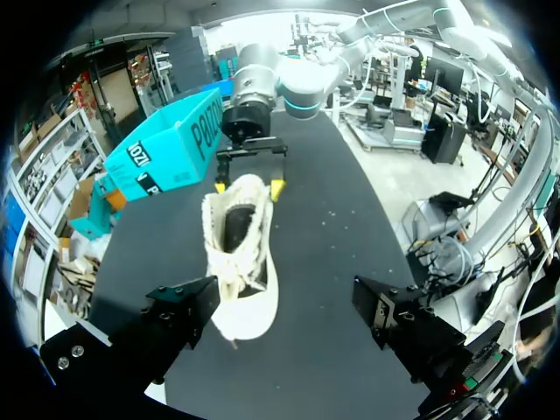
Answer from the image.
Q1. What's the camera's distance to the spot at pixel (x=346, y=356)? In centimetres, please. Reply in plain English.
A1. From the lens, the spot at pixel (x=346, y=356) is about 17.5 cm away.

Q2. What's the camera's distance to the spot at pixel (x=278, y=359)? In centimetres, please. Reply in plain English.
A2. From the lens, the spot at pixel (x=278, y=359) is about 18.3 cm away.

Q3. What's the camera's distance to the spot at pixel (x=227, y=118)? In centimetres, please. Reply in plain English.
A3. From the lens, the spot at pixel (x=227, y=118) is about 25.5 cm away.

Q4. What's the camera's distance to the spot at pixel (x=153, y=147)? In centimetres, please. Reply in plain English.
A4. From the lens, the spot at pixel (x=153, y=147) is about 31.4 cm away.

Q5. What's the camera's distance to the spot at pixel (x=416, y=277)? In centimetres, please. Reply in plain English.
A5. From the lens, the spot at pixel (x=416, y=277) is about 76.9 cm away.

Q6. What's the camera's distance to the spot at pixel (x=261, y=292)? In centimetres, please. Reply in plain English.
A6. From the lens, the spot at pixel (x=261, y=292) is about 20.0 cm away.

